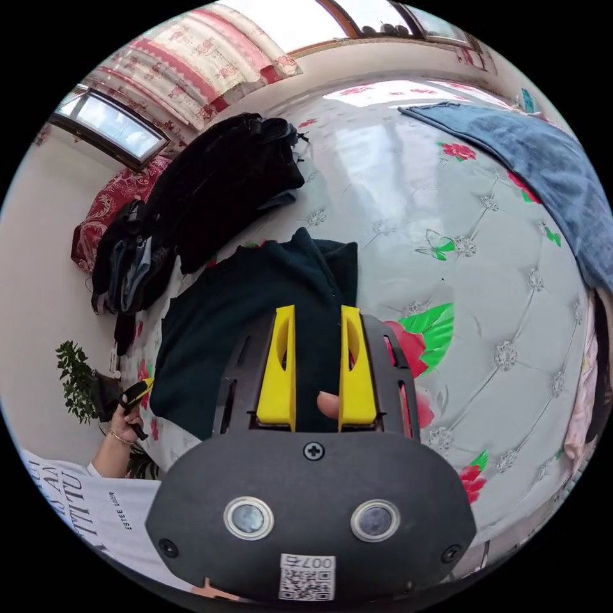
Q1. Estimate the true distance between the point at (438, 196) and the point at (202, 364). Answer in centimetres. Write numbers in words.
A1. fifty-nine centimetres

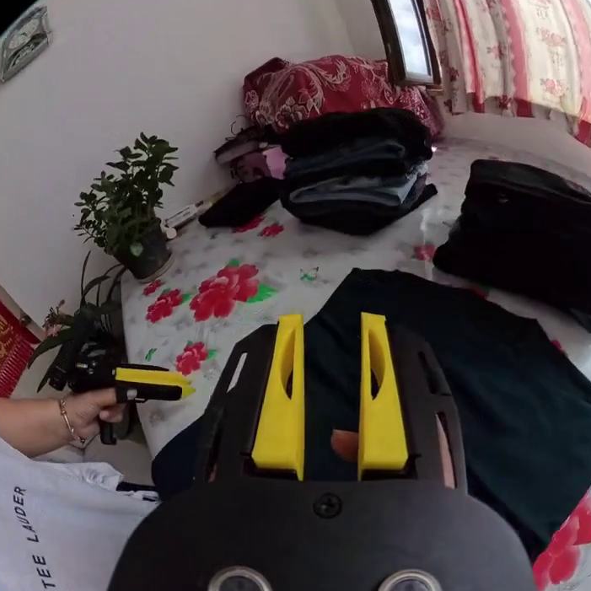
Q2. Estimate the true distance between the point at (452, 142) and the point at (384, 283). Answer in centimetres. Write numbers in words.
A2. one hundred sixty-five centimetres

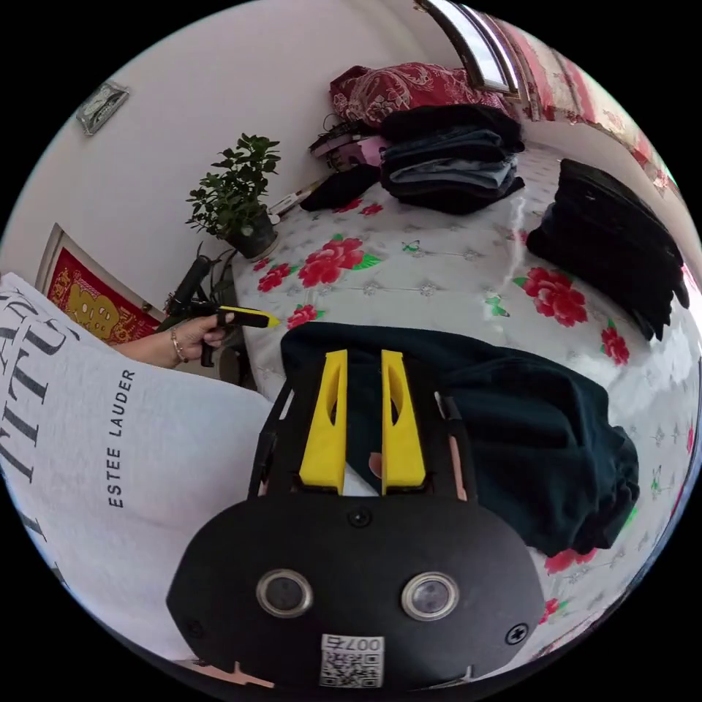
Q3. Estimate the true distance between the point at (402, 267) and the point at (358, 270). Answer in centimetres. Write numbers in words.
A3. twelve centimetres

